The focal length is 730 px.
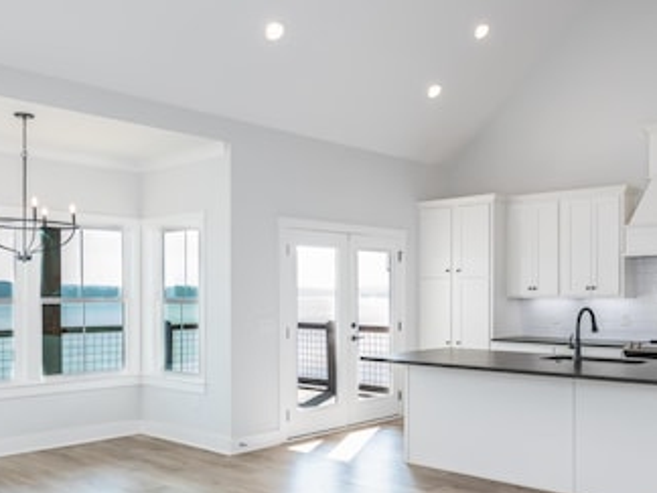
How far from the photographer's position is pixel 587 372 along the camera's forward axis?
4361 millimetres

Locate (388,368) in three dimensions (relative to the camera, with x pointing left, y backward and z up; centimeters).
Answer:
(-62, -749, -126)

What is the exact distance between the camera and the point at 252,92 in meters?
6.07

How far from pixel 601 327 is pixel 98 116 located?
4758 mm

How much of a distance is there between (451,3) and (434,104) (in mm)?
1292

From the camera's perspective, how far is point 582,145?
23.5ft

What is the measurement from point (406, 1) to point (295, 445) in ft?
12.4

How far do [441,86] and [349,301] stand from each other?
7.35 ft

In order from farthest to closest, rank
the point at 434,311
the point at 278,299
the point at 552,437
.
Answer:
the point at 434,311 > the point at 278,299 > the point at 552,437

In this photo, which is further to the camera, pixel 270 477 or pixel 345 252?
pixel 345 252

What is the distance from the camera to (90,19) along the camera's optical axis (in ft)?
16.1

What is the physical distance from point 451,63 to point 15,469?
499 cm

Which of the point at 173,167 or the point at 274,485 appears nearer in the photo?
the point at 274,485

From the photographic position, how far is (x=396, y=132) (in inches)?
290

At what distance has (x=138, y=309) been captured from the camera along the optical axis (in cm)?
736

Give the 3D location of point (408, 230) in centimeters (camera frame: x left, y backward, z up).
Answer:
(-87, -783, 17)

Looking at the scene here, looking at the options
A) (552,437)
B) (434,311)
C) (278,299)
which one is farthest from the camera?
(434,311)

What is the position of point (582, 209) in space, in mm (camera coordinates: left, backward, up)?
(-2412, -6743, 350)

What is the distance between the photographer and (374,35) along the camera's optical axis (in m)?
6.04

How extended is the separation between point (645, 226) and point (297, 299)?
3159 mm

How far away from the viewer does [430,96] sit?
712cm

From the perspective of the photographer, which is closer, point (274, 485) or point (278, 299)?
point (274, 485)

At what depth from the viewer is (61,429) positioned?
673 cm
